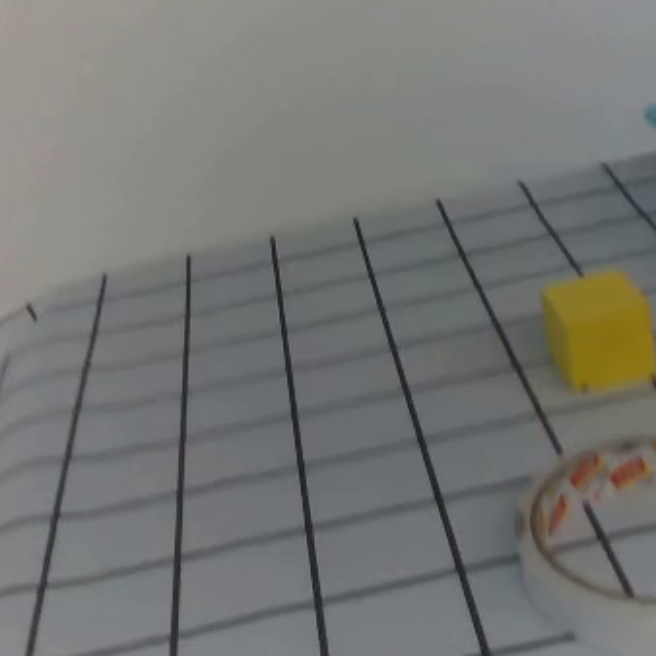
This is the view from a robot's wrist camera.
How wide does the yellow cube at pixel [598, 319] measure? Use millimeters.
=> The physical width of the yellow cube at pixel [598, 319] comes out to 46 mm.
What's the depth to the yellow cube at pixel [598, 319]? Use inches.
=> From where the picture was taken, the yellow cube at pixel [598, 319] is about 19.1 in away.
